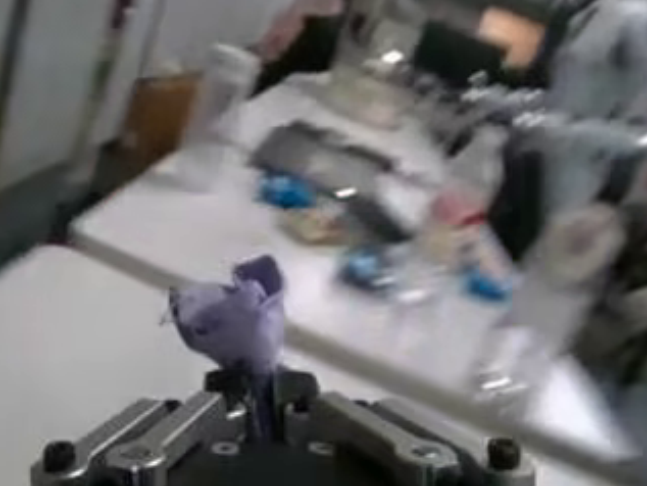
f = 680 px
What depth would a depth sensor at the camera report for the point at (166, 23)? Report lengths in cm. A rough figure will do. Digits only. 310
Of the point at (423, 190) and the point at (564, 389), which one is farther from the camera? point at (423, 190)
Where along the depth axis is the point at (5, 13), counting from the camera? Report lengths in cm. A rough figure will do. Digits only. 172
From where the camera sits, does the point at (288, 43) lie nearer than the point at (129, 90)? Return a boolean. false
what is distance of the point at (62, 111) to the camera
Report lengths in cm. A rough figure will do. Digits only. 234
